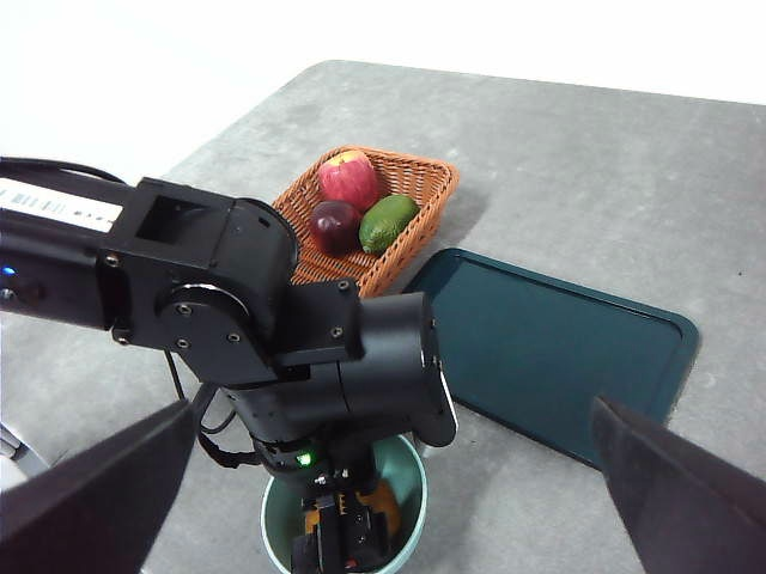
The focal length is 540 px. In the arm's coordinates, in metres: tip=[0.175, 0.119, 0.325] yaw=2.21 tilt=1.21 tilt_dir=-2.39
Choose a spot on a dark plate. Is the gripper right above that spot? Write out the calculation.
Dark plate: at (546, 352)
Spot straight below the gripper: below the image
Offset right in the image ≈ 0.064 m
Offset up in the image ≈ 0.244 m
Image right, in the arm's axes = (cos(yaw), sin(yaw)) = (cos(2.21), sin(2.21)) = (-0.597, 0.803)
Image up, in the arm's axes = (-sin(yaw), cos(yaw)) = (-0.803, -0.597)
Move = offset right * image right + offset up * image up = 0.064 * (-0.597, 0.803) + 0.244 * (-0.803, -0.597) = (-0.234, -0.094) m
Target = tip + move = (0.175, 0.119) + (-0.234, -0.094) = (-0.059, 0.025) m
Distance to move = sqrt((-0.234)^2 + (-0.094)^2) = 0.252 m
Lined up (within 0.02 m)? 0.252 >= 0.02, so no
